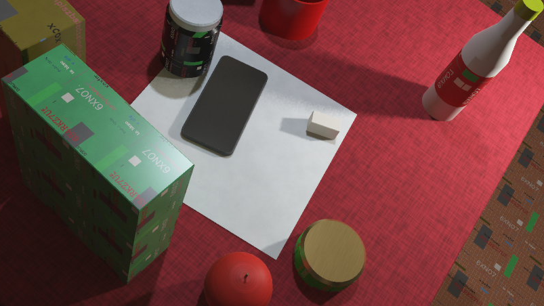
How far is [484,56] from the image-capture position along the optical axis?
763mm

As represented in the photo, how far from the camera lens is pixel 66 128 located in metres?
0.49

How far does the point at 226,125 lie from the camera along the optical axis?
76.5 centimetres

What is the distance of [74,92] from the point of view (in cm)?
50.4

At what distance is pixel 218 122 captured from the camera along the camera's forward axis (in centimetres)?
76.3

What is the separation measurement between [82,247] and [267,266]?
0.702ft

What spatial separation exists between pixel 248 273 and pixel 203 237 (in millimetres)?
110

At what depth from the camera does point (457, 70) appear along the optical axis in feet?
2.64

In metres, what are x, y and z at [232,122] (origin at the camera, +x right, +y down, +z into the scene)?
(-0.052, -0.041, 0.770)

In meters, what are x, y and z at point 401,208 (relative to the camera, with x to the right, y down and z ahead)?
(0.177, 0.076, 0.785)

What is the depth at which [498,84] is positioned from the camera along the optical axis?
95.7 cm

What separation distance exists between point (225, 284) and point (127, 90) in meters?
0.31

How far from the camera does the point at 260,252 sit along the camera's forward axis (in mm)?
699

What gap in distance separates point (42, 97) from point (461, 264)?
1.58 meters

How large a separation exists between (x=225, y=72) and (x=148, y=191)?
14.26 inches

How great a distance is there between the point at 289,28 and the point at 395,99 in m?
0.19

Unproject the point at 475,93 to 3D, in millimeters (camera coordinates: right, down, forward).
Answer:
(293, -85, 825)

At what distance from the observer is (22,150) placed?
0.58 meters
